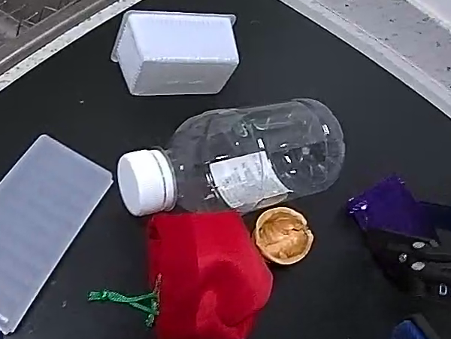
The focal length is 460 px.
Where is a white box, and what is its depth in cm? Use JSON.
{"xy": [167, 53], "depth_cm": 27.5}
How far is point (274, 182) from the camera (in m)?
0.243
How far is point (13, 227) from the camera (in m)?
0.218
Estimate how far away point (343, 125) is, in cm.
34.9
